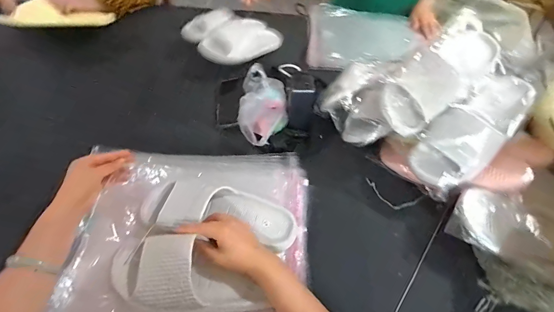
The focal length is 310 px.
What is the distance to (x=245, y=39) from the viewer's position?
0.811 meters

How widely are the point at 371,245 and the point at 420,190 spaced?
0.509 feet

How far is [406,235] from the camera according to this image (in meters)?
0.582

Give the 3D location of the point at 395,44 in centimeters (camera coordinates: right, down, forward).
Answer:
(39.3, -37.1, 102.2)

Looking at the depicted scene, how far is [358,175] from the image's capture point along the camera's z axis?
66.1cm

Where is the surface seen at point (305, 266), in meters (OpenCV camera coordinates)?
(0.050, 0.191, 0.534)

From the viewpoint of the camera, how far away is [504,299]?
0.477 metres

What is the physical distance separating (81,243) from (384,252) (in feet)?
1.726

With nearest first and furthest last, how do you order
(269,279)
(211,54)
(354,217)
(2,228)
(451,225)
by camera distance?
(269,279) → (451,225) → (354,217) → (211,54) → (2,228)

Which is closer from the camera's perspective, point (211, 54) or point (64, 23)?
point (211, 54)

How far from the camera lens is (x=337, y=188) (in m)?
0.654

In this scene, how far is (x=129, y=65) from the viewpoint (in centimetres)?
93.9

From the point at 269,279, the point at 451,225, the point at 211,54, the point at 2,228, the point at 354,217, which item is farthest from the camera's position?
the point at 2,228

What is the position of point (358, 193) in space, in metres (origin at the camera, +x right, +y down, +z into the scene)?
(0.171, 0.078, 0.645)

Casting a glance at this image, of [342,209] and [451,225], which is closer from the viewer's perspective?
[451,225]

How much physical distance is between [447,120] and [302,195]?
0.964 feet

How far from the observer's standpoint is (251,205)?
0.578 meters

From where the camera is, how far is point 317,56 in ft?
2.892

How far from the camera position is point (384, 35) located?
103.4 cm

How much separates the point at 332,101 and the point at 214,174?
296 mm

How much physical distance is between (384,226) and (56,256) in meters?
0.556

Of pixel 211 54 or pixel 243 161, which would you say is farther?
pixel 211 54

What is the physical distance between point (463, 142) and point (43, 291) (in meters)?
0.683
